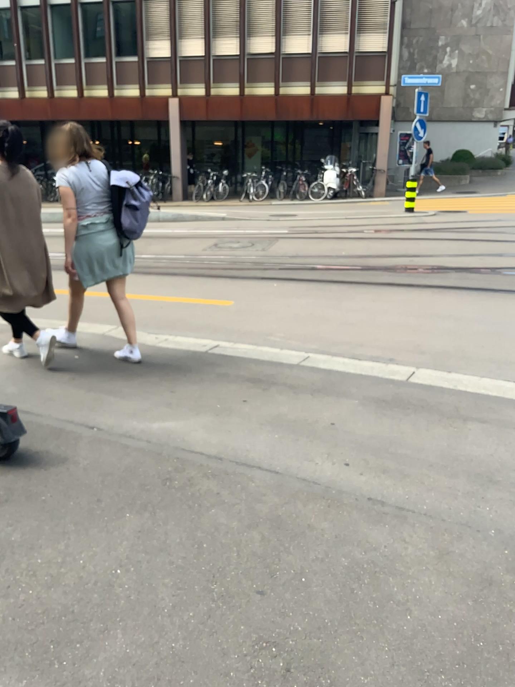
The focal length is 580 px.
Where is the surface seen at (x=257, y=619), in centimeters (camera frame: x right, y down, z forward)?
(0, 92, 186)

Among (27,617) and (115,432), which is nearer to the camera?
(27,617)

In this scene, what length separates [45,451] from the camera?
9.62ft

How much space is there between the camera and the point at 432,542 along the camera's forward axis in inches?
87.3

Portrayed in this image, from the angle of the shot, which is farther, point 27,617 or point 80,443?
point 80,443

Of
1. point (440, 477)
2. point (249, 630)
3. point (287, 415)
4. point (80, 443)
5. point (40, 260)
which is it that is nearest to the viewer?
point (249, 630)

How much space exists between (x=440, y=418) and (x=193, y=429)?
4.61 feet

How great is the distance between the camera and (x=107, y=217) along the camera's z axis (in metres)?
4.06

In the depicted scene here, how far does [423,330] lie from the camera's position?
4.76m

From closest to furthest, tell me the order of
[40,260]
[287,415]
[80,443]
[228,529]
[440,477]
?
[228,529] → [440,477] → [80,443] → [287,415] → [40,260]

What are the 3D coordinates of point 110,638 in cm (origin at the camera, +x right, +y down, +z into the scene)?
(-45, 94, 179)

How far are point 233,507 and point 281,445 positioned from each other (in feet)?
1.97

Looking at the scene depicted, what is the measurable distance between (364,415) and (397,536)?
114cm

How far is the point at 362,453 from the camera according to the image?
2902 mm

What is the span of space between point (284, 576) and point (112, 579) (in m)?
0.61

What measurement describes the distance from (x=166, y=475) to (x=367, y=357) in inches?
83.9

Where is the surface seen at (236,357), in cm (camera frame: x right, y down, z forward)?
(-15, 16, 438)

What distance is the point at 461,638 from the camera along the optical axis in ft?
5.83

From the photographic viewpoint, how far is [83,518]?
93.8 inches

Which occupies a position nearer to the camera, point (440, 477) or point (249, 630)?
point (249, 630)

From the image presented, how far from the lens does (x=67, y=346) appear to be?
14.8 feet

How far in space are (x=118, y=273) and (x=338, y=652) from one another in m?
3.04

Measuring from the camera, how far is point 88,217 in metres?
3.96
